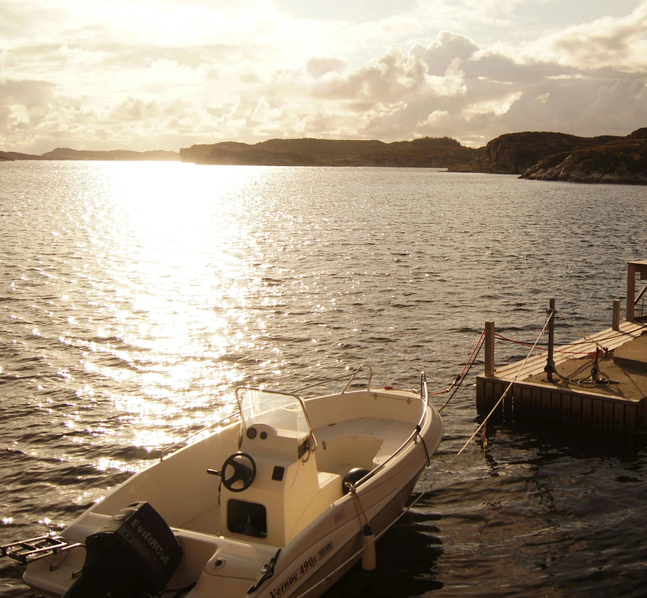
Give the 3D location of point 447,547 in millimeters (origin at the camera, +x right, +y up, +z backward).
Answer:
(2083, -4190, -10344)

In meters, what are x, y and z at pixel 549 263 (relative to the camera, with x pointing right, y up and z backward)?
(13.52, 2.12, -36.72)

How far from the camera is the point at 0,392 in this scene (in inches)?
673

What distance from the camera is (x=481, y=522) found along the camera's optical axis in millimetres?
11023

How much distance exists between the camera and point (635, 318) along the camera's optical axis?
2070cm

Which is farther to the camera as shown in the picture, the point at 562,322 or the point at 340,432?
the point at 562,322

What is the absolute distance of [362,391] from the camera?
513 inches

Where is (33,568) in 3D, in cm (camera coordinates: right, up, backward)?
(-366, -339, -774)

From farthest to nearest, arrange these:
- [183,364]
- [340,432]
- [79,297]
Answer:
[79,297] > [183,364] > [340,432]

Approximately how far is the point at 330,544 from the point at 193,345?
14.1 meters

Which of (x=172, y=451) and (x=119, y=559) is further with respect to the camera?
(x=172, y=451)

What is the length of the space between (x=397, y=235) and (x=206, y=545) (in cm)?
4357

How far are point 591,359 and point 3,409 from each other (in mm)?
15470

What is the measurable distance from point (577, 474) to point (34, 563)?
9980 millimetres

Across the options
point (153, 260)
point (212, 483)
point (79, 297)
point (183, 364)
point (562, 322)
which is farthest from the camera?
point (153, 260)

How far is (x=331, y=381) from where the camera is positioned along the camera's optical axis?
18.1 m

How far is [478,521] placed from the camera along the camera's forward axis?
11070 millimetres

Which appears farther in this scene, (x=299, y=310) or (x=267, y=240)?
(x=267, y=240)

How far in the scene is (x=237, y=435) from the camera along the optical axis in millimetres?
10523

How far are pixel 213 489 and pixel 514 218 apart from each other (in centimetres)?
5986

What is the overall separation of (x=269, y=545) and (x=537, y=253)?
36.1 metres

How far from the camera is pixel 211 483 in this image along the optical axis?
400 inches

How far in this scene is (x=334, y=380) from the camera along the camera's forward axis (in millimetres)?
17438
